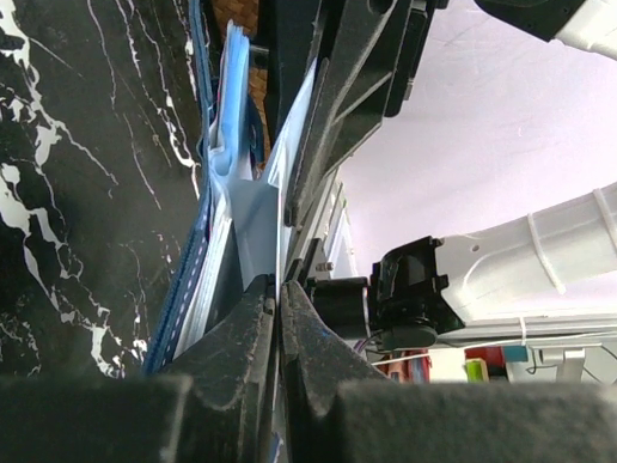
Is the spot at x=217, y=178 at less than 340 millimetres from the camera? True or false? true
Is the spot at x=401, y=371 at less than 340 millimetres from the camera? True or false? false
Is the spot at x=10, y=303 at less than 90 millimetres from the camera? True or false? false
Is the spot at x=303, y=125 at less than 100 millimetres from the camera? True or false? false
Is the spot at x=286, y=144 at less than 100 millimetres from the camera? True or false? false
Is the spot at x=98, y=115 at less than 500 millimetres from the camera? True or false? true
